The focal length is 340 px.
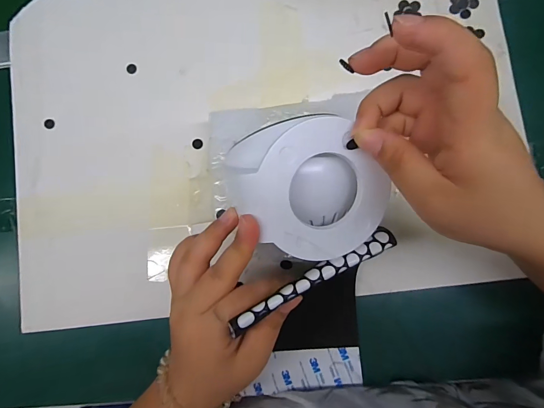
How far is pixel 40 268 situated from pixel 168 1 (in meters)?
0.300

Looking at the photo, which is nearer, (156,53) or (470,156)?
(470,156)

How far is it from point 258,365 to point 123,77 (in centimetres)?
30.5

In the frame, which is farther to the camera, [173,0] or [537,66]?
[537,66]

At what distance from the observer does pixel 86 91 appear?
350 mm

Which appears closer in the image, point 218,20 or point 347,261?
point 347,261

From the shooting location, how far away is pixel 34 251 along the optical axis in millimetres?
336

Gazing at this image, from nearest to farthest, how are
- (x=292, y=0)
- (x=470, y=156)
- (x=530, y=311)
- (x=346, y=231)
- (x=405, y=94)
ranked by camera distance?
1. (x=470, y=156)
2. (x=405, y=94)
3. (x=346, y=231)
4. (x=530, y=311)
5. (x=292, y=0)

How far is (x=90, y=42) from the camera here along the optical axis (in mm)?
352

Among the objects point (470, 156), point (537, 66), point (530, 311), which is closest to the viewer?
point (470, 156)

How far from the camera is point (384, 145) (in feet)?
0.590

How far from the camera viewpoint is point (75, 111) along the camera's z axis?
0.352 metres

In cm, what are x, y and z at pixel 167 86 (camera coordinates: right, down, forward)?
(-10.7, -12.1, 34.8)

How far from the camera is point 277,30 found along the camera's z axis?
34.0cm

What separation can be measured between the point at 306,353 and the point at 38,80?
383 millimetres

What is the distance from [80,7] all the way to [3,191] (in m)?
0.206

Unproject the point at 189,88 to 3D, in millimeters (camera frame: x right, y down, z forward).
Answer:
(-84, -118, 348)

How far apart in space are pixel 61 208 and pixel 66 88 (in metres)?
0.125

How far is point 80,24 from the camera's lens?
0.352 meters

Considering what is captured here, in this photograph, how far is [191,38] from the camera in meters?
0.352

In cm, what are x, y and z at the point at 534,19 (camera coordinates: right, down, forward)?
(44.2, -30.9, 57.0)

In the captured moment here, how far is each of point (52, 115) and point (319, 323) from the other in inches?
13.29

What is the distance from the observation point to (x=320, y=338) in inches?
11.59
